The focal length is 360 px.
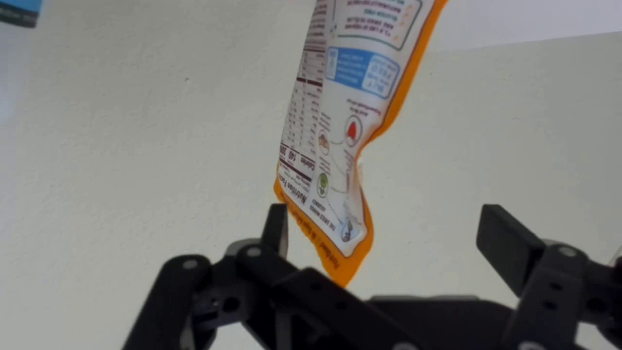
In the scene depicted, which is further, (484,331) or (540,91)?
(540,91)

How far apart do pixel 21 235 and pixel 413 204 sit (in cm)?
51.6

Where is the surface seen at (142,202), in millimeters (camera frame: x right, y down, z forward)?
(-219, 34, 460)

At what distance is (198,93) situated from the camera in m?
0.42

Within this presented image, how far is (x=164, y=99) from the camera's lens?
1.387 feet

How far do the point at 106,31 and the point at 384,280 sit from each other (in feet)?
1.58

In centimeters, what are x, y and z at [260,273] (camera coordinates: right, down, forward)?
(-1.5, 2.8, 10.4)

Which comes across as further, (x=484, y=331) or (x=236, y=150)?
(x=236, y=150)

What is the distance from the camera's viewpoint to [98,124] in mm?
423

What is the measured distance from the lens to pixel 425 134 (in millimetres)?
475

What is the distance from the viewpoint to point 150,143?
437 mm

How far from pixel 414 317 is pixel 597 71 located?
555mm

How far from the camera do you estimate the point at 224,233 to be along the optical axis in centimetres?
48.8

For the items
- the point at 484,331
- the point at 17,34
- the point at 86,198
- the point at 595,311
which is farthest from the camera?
the point at 86,198

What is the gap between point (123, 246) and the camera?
1.559ft

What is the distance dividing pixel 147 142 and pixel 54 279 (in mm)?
233

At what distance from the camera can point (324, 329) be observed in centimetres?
7.9

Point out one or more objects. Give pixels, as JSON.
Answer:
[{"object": "dried-mango pouch", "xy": [336, 131]}]
